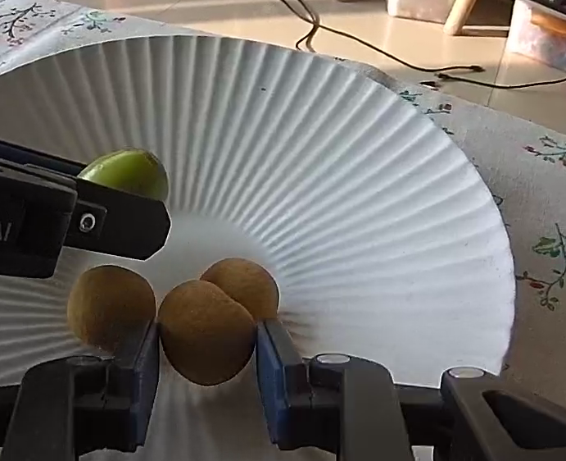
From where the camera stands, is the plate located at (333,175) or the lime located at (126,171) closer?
the lime

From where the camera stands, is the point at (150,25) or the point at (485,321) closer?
the point at (485,321)

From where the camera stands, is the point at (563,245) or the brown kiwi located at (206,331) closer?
the brown kiwi located at (206,331)

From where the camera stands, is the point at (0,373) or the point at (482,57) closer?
the point at (0,373)

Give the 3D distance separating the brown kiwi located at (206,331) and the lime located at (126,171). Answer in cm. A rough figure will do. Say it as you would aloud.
six centimetres

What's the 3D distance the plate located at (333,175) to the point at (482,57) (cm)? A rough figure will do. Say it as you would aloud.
eighty-eight centimetres

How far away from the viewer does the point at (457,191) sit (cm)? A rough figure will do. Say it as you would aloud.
nineteen centimetres

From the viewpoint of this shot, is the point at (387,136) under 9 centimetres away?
nope

